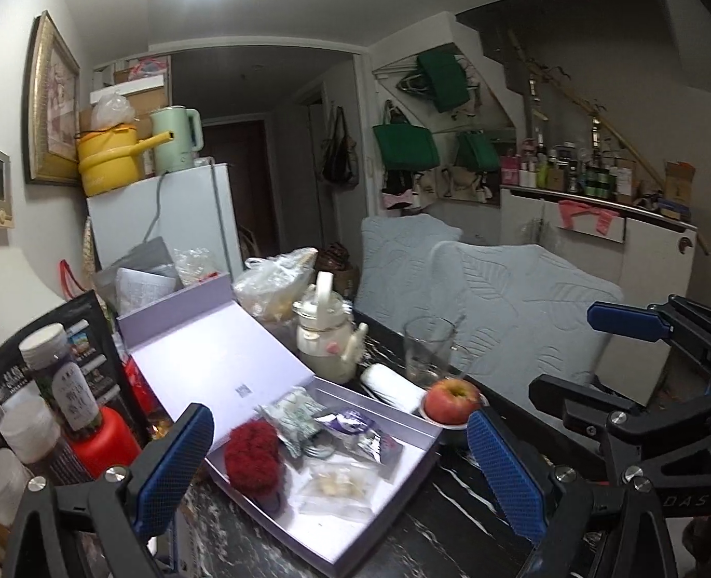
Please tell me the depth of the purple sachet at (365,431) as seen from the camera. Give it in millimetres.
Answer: 383 millimeters.
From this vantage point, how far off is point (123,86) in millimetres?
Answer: 784 millimeters.
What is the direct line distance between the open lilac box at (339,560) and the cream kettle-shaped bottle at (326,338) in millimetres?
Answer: 337 millimeters.
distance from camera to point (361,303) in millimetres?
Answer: 1167 millimeters.
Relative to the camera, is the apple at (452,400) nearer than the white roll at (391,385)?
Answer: Yes.
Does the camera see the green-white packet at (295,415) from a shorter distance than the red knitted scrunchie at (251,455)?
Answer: No.
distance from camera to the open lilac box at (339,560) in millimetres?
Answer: 212 millimeters.
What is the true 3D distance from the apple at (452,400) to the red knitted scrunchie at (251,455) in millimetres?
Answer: 255 millimeters.
